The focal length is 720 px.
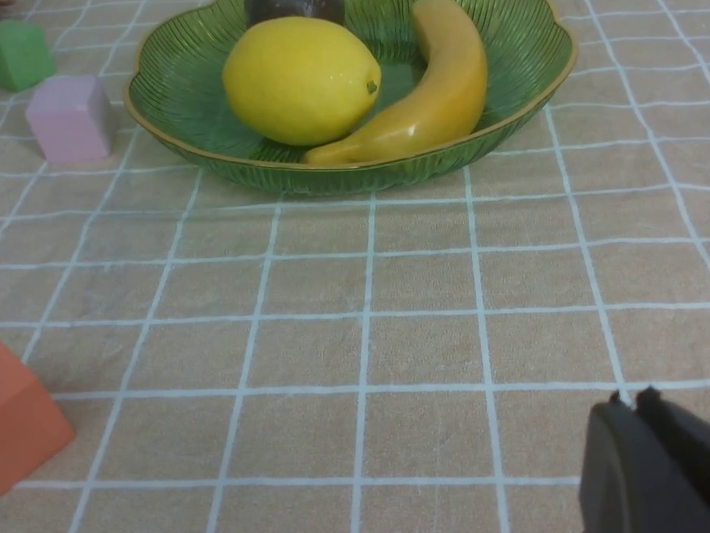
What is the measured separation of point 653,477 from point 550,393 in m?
0.183

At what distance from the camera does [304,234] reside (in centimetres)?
34.8

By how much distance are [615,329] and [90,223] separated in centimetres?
25.8

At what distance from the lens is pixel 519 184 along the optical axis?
0.362 m

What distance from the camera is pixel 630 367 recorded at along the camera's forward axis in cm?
27.1

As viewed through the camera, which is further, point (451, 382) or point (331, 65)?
point (331, 65)

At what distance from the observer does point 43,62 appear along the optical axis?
49.6cm

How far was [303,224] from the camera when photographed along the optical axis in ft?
1.164

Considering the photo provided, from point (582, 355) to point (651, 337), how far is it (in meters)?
0.029

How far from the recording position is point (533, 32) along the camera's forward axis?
419 millimetres

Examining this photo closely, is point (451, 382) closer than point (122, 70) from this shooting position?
Yes

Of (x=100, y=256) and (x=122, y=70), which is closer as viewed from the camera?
(x=100, y=256)

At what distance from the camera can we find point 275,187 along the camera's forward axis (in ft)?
1.156

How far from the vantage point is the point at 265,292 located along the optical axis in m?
0.320

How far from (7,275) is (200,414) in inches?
5.54

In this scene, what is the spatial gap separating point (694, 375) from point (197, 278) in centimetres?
21.2

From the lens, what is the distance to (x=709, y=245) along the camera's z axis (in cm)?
31.6

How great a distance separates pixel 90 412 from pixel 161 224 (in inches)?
4.59

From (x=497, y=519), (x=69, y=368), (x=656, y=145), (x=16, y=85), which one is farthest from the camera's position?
(x=16, y=85)

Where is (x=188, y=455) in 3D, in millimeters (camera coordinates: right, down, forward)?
(-60, 69, 259)

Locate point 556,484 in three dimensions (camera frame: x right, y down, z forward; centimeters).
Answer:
(6.7, 7.2, 23.8)

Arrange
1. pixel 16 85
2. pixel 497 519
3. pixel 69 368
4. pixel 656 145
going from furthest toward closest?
pixel 16 85, pixel 656 145, pixel 69 368, pixel 497 519

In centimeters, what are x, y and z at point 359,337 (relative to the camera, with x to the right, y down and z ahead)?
(0.2, 2.9, 29.5)
